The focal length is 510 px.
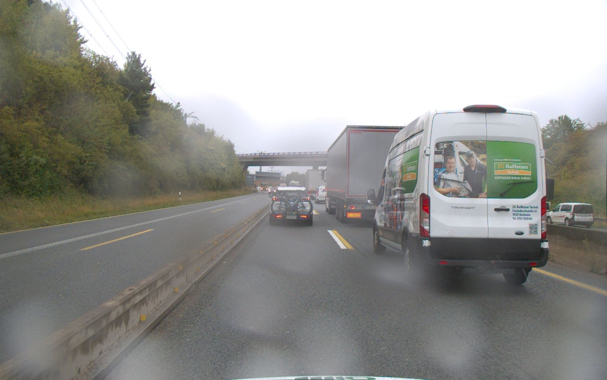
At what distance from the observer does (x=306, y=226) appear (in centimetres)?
2057

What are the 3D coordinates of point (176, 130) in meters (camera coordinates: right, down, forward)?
(-19.20, -7.80, 74.38)

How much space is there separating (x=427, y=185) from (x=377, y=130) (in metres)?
13.3

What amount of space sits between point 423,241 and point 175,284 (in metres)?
3.66

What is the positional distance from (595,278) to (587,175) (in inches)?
2290

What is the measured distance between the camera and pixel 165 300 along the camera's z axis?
6579 millimetres

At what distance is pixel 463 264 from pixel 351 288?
5.79ft

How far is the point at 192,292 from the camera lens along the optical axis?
23.8ft

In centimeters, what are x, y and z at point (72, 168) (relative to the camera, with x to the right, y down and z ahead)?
(-1331, -100, 2883)

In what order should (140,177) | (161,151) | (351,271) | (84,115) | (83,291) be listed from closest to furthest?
1. (83,291)
2. (351,271)
3. (84,115)
4. (140,177)
5. (161,151)

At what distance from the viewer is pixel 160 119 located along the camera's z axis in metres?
64.3

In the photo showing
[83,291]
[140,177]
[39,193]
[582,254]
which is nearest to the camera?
[83,291]

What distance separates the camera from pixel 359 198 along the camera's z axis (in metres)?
20.7

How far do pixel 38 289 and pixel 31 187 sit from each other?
69.9ft

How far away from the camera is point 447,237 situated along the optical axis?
296 inches

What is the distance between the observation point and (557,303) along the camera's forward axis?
717 cm

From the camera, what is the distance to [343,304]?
276 inches

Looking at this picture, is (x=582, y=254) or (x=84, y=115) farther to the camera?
(x=84, y=115)

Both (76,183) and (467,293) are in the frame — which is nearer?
(467,293)

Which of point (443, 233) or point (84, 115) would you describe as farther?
point (84, 115)

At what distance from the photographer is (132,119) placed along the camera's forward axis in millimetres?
44462

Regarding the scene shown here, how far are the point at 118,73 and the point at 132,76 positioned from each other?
7.68 ft

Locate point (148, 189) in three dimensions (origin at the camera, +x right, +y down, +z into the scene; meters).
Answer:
(-13.65, 0.20, 43.65)
